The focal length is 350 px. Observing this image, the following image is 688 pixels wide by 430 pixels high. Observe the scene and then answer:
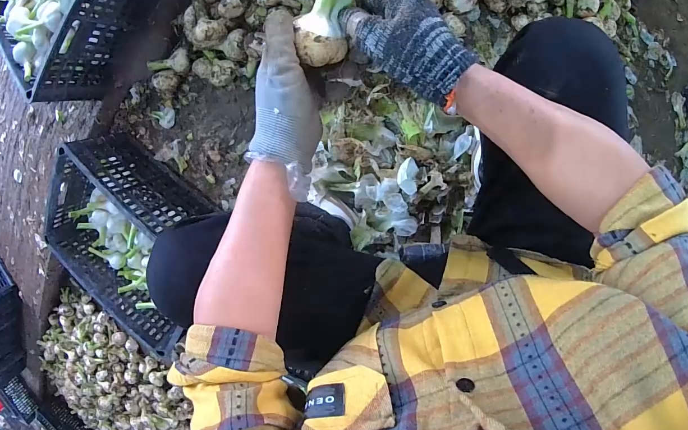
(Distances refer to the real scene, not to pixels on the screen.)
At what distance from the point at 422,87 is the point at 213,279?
0.741 feet

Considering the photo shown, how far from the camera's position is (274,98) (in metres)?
0.253

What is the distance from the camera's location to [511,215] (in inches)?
13.43

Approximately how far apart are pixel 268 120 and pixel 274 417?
22.9 centimetres

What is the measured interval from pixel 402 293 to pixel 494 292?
143mm

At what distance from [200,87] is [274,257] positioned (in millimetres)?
594

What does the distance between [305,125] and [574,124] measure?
21.0cm

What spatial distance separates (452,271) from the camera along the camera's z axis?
1.152 ft

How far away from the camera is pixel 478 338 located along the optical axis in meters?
0.235

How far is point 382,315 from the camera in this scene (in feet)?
1.296

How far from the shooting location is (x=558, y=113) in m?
0.218

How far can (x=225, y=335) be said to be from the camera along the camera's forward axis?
0.851 feet

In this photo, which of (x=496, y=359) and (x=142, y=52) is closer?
(x=496, y=359)

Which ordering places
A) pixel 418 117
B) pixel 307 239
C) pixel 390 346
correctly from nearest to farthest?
pixel 390 346
pixel 307 239
pixel 418 117

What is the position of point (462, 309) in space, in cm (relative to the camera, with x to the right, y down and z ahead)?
(9.6, 8.0, 26.6)

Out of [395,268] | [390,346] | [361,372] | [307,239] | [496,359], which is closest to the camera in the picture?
[496,359]

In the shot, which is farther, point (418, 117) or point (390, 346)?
point (418, 117)

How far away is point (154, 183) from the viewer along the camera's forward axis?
2.386 ft

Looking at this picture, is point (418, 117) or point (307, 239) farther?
point (418, 117)

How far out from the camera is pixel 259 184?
26.7 cm

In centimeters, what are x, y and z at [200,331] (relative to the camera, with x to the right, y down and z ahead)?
(-12.0, 10.1, 26.3)

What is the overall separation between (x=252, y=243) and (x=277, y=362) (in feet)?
0.364

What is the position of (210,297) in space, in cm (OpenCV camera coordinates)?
(-11.1, 7.2, 27.1)
